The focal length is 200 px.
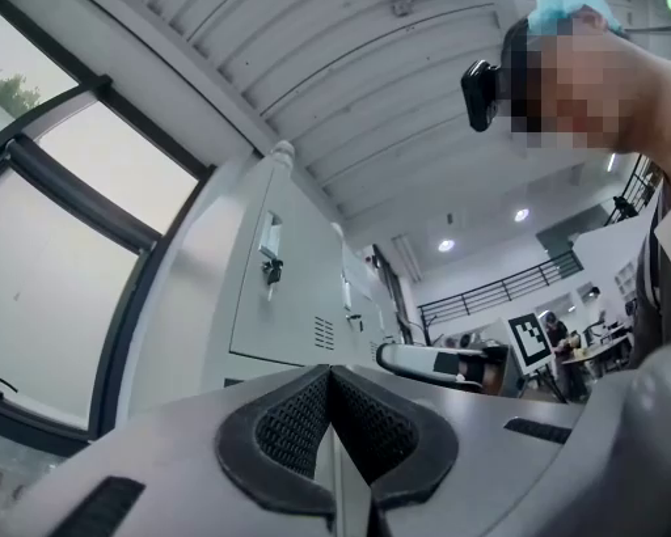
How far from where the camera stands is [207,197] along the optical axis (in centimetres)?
76.4

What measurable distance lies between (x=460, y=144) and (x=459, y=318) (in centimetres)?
532.4

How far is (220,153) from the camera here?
104.7 centimetres

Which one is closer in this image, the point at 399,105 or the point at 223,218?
the point at 223,218

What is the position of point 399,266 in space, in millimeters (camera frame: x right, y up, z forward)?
(1916, 60, 5869)

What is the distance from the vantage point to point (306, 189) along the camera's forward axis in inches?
57.65

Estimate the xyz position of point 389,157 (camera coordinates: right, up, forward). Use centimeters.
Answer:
(44.5, 89.3, 146.5)

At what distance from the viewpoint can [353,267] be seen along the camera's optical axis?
0.68 m

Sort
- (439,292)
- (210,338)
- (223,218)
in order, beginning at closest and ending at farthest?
(210,338) → (223,218) → (439,292)

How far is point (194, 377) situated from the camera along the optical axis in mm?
167

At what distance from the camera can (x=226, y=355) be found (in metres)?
0.20

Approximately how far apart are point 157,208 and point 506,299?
699.4 centimetres

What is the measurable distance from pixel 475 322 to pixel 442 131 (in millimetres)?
5513

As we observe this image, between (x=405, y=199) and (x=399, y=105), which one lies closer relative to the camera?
(x=399, y=105)

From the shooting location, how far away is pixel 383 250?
17.200 feet

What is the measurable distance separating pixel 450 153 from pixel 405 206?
60.0 cm

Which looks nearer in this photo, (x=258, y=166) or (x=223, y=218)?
(x=223, y=218)

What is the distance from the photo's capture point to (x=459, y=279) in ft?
18.31

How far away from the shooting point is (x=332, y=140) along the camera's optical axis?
1.33m

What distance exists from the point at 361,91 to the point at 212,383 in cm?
158.8

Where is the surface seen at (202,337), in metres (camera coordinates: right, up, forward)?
(-0.151, -0.079, 0.193)

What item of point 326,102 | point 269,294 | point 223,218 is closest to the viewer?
point 269,294

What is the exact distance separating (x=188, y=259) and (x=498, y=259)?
22.851 ft
